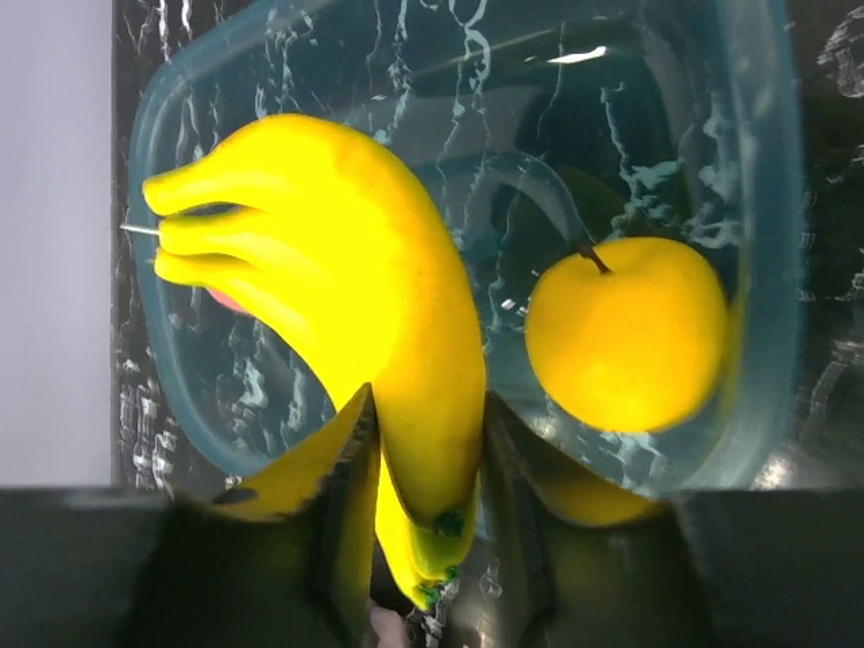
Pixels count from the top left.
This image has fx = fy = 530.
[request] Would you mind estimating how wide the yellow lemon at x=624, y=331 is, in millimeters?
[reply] 75mm.
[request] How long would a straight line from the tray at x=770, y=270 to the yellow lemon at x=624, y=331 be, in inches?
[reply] 2.9in.
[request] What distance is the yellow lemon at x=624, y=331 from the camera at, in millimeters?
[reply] 183mm.
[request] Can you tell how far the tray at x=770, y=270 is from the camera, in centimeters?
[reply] 20.7cm.
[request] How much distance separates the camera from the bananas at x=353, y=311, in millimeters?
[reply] 139mm.
